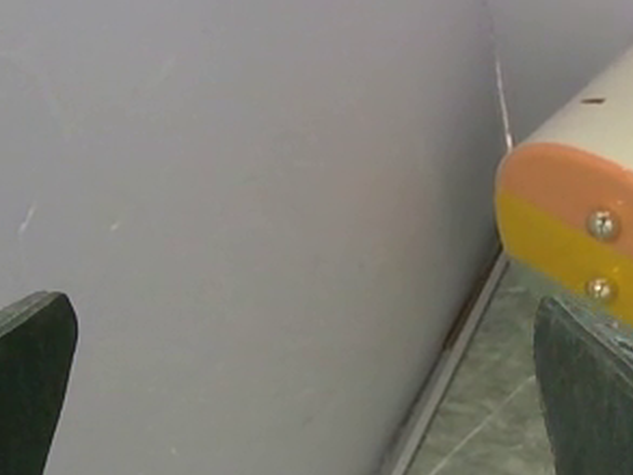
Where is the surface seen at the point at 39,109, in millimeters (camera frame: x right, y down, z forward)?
(-120, -56, 368)

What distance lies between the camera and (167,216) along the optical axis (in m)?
0.45

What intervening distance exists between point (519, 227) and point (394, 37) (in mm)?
192

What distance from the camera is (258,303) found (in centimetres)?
54.0

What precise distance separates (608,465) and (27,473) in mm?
91

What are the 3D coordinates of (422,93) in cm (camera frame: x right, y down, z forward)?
(8.5, -11.6, 67.5)

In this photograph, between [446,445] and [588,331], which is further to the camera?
[446,445]

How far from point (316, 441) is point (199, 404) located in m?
0.16

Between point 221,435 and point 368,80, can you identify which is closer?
point 221,435

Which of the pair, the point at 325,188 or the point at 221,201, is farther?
the point at 325,188

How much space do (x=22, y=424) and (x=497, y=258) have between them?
2.571 ft

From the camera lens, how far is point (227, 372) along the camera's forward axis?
20.81 inches

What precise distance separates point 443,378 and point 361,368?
0.445 ft

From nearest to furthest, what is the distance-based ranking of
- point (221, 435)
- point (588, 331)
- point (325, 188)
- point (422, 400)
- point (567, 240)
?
point (588, 331)
point (221, 435)
point (325, 188)
point (567, 240)
point (422, 400)

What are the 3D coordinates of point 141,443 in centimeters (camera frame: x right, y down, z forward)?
(-9.6, 11.3, 47.2)

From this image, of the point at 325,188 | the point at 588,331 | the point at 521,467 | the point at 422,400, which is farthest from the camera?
the point at 422,400

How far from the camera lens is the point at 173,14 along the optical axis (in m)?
0.42

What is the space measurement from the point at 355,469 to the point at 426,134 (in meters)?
0.29

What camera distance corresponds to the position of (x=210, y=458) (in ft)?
1.75

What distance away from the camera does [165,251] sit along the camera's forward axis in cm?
45.6

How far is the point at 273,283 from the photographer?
0.55m

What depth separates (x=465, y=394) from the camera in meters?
0.77

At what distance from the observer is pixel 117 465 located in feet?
1.51
